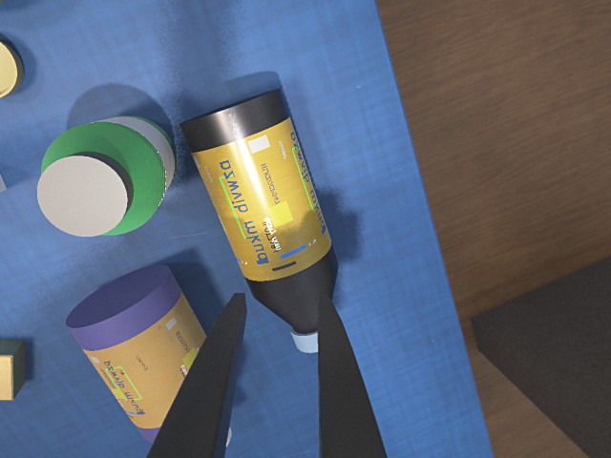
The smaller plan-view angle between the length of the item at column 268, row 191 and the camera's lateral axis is 71 degrees.
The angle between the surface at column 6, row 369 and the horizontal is 2 degrees.
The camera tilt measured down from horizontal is 69 degrees.
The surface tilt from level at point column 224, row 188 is 40 degrees.
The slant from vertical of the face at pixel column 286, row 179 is 62 degrees.
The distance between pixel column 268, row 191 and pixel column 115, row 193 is 3 inches.
